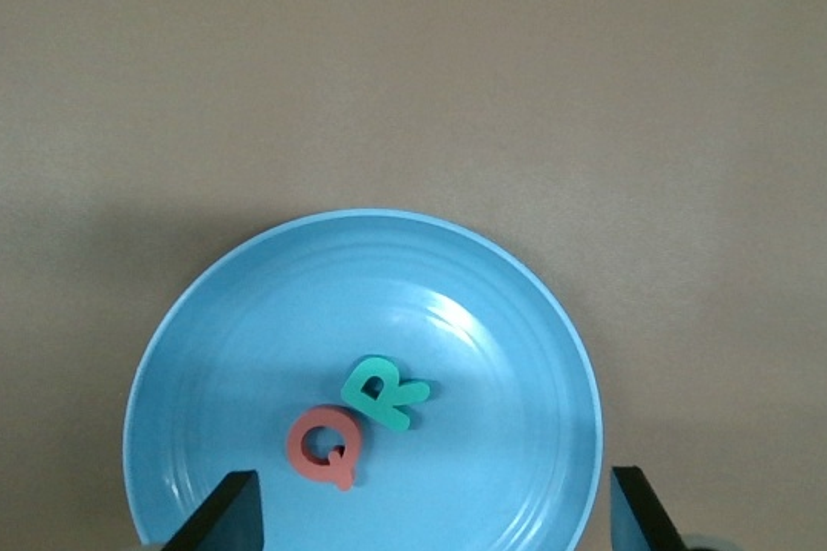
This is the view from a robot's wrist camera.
How big is the gap between the gripper tips and the blue plate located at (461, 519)? Answer: 11.9 cm
